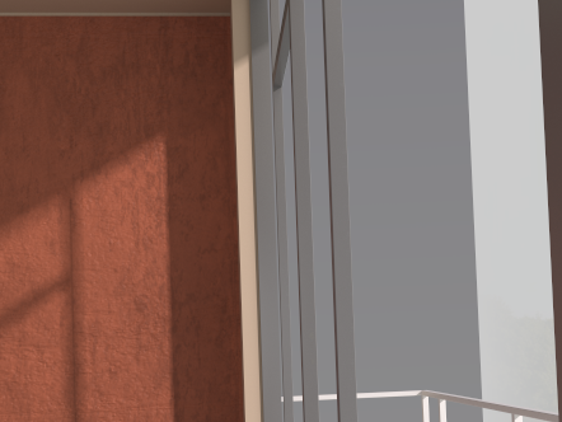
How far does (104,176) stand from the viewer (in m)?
6.13

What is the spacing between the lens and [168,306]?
19.9 feet

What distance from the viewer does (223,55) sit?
624cm

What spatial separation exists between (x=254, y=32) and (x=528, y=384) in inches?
716

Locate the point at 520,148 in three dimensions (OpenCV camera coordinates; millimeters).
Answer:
(4945, -1303, 23065)

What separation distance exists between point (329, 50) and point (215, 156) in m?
3.82

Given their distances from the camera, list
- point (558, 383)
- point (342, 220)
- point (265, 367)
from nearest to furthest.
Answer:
point (558, 383)
point (342, 220)
point (265, 367)

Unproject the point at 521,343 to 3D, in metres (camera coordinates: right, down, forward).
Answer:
(4.92, 2.71, 22.66)

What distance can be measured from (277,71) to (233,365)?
2.15 m

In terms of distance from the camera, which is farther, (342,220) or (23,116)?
(23,116)

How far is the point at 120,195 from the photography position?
6.12m

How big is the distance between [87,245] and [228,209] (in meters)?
0.77

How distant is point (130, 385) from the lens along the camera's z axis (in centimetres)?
599

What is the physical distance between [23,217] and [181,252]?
2.75 feet

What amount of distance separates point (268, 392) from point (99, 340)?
1087 millimetres

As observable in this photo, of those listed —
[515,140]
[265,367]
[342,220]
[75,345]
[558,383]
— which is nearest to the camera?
[558,383]

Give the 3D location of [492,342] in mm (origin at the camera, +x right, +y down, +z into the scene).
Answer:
(4396, 2732, 23068)

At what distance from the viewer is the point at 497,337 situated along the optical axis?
905 inches

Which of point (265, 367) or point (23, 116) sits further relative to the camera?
point (23, 116)

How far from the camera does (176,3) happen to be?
6.09m

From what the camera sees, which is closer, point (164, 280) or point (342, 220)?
point (342, 220)

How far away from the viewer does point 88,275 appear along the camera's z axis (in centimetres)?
605

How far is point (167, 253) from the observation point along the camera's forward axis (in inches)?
240
